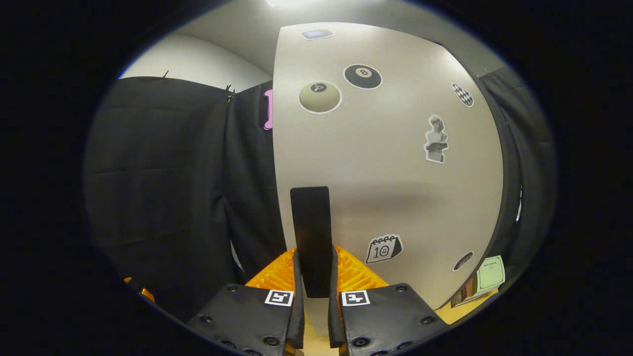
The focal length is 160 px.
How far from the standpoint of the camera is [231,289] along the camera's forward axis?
0.06m

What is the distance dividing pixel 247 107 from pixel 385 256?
0.58 metres

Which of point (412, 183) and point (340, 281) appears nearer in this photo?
point (340, 281)

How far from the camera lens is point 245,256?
1.140ft

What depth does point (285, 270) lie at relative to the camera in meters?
0.10

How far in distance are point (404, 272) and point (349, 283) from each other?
0.398ft

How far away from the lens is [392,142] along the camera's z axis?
0.458 ft

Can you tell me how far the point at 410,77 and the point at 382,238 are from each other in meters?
0.22

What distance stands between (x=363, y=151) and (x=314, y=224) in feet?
0.29

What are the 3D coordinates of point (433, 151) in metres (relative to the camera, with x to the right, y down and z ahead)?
(0.123, -0.036, 0.131)

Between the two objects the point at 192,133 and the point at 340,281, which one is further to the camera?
the point at 192,133

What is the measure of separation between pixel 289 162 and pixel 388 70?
175 millimetres

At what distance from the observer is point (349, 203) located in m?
0.15

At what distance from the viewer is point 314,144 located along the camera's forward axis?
0.496 ft

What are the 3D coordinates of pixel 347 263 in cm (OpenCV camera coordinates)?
(2.4, 7.2, 10.6)

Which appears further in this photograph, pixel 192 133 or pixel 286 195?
pixel 192 133

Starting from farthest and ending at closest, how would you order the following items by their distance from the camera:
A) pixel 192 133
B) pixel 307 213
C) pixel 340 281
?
pixel 192 133 > pixel 307 213 > pixel 340 281

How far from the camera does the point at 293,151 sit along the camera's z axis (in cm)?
15.4

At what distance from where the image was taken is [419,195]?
13.8 centimetres

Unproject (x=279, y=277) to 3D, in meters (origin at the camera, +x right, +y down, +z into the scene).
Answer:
(-0.027, 0.075, 0.089)

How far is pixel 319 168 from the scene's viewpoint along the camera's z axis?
0.15 meters

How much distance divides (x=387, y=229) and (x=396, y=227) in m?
0.01

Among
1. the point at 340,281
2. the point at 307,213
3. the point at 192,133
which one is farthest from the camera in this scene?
the point at 192,133
